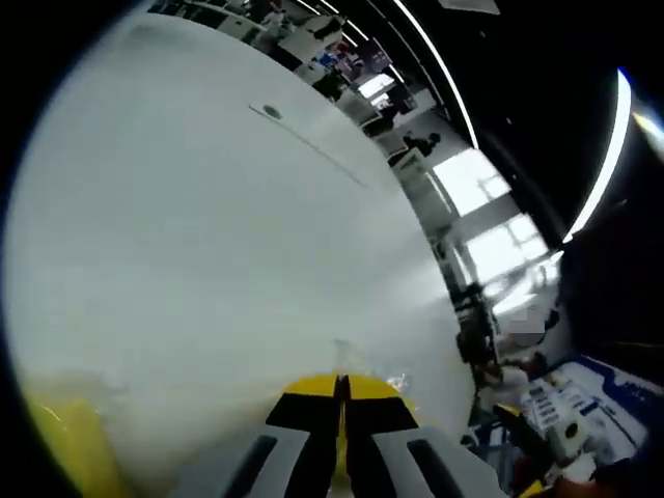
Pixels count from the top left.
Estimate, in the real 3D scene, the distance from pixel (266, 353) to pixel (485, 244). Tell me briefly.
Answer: My estimate is 4.543 meters.
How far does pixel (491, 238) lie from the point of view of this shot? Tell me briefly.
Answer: Roughly 3.577 meters from the viewpoint.
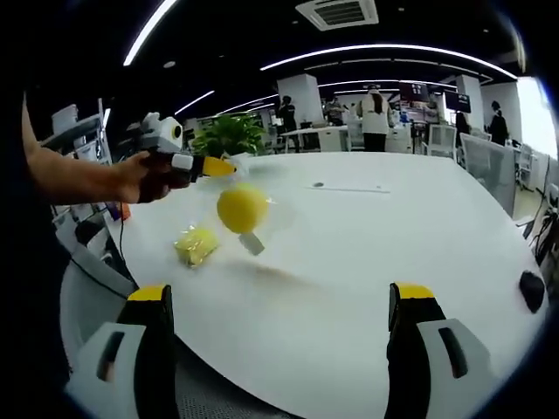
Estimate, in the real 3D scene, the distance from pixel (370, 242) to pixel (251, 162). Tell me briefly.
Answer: My estimate is 1.168 meters.
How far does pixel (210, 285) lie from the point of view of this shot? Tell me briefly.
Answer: Roughly 0.297 meters from the viewpoint.
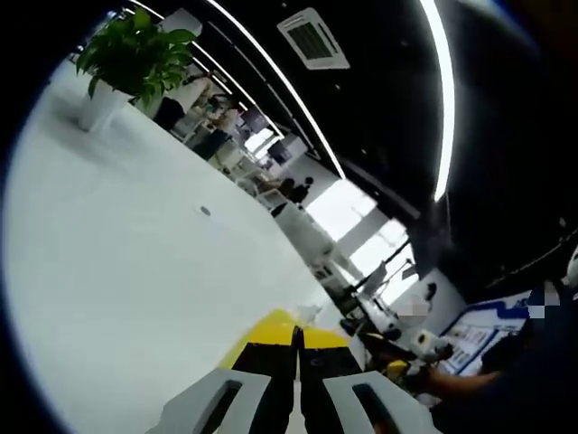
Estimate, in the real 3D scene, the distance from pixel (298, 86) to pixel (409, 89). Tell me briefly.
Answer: My estimate is 2.547 meters.
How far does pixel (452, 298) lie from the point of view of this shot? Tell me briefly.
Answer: Roughly 3.004 meters from the viewpoint.
